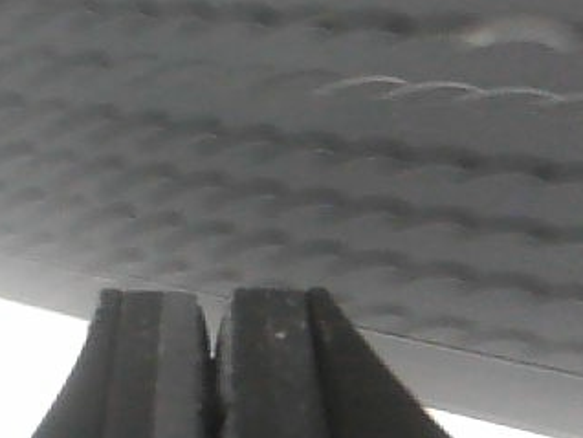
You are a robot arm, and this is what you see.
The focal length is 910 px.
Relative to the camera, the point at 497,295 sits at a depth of 8.7 in.
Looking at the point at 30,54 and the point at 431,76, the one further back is the point at 30,54.
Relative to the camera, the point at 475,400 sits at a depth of 10.1 in.
